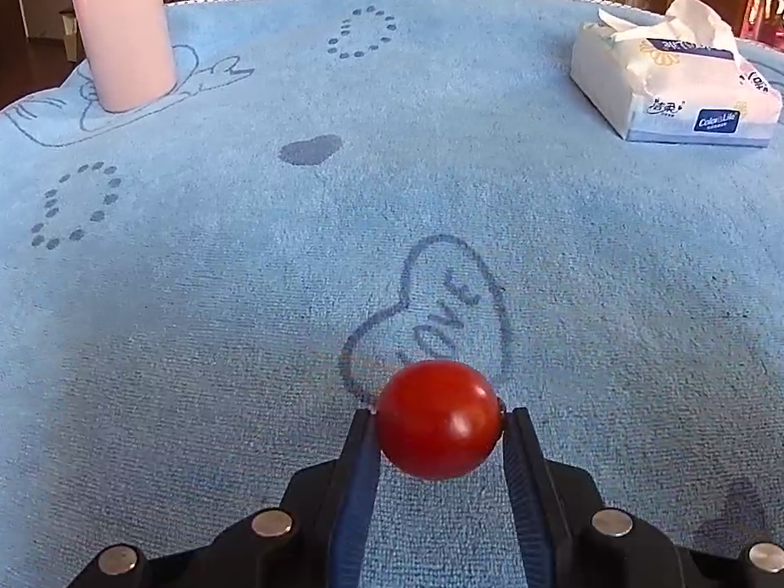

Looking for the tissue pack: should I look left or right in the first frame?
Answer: right
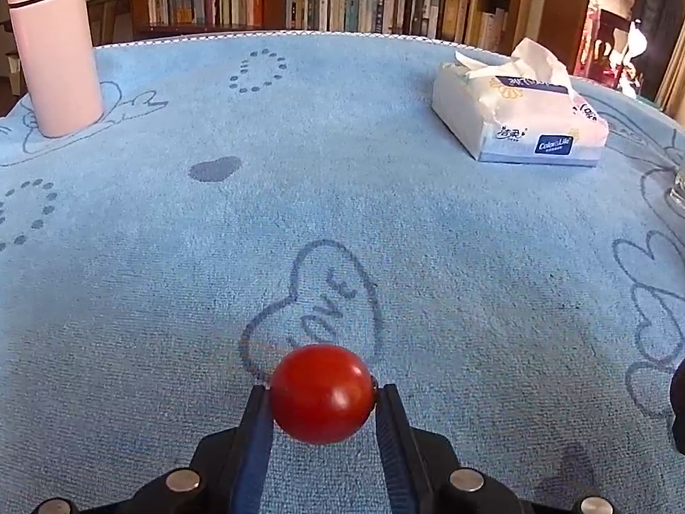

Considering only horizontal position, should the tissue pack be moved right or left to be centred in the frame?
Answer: left
